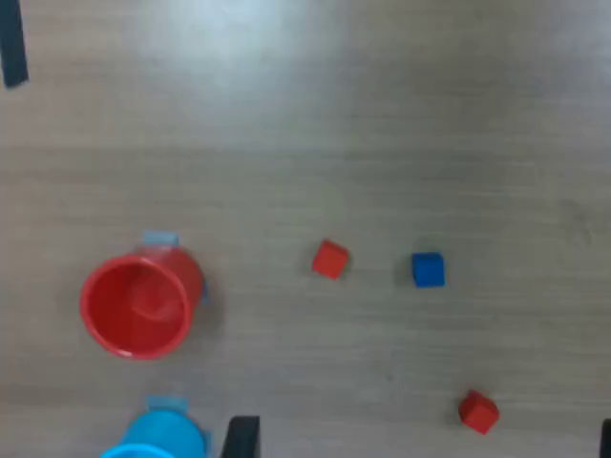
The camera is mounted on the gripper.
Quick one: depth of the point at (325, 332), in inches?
About 22.3 inches

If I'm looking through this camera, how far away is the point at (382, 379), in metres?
About 0.576 metres

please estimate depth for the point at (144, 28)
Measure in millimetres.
About 509 millimetres

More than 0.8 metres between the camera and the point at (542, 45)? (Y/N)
N

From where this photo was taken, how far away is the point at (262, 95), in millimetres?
About 516 millimetres

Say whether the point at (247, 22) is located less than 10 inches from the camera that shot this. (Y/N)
N

